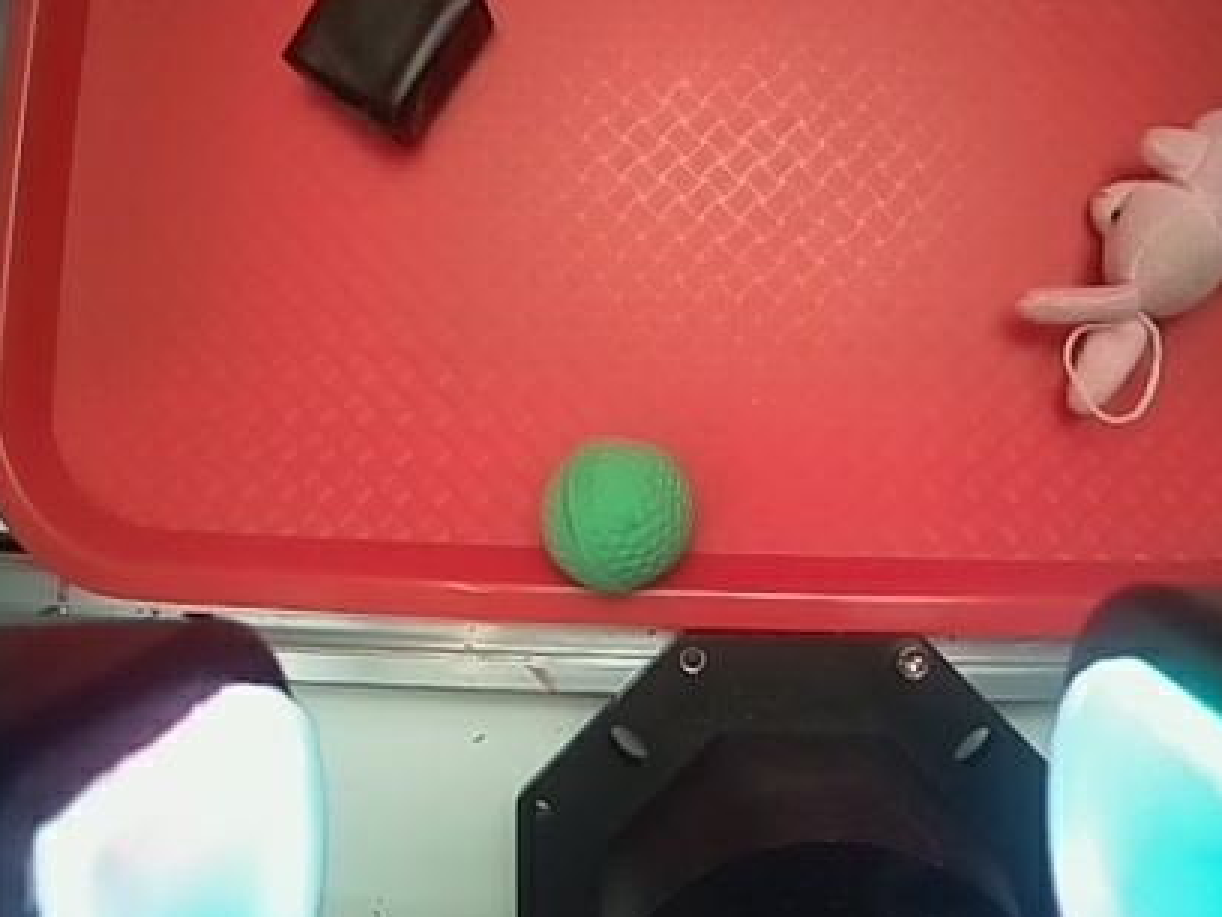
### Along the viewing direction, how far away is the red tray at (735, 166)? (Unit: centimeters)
approximately 30.1 centimeters

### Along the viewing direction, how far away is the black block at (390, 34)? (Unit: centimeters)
approximately 28.3 centimeters

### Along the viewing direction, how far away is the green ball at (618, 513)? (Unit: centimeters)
approximately 26.2 centimeters

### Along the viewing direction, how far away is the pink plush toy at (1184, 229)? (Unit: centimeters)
approximately 27.4 centimeters

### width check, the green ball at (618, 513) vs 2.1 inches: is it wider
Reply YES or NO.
NO

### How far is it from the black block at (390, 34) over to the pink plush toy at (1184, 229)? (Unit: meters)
approximately 0.233 meters

